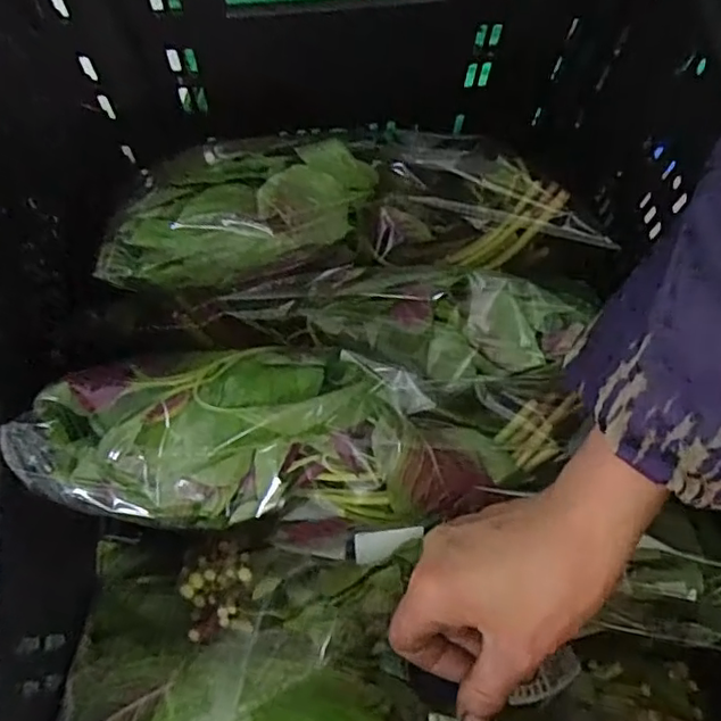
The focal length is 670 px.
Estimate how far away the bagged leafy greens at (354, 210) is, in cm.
37.9
